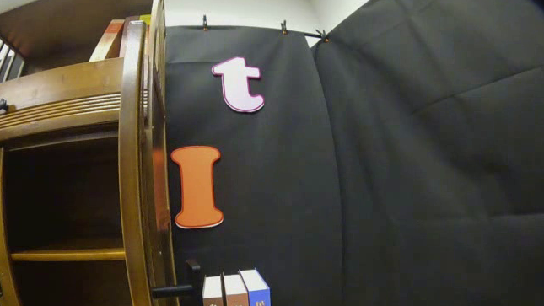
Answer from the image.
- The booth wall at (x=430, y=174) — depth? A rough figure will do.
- 71cm
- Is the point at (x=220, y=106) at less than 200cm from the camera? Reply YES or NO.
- YES
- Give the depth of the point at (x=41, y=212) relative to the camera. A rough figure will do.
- 55cm
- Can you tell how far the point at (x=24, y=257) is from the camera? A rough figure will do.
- 29cm
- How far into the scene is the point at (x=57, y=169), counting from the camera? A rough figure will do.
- 61cm
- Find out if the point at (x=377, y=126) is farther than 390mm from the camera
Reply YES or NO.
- YES
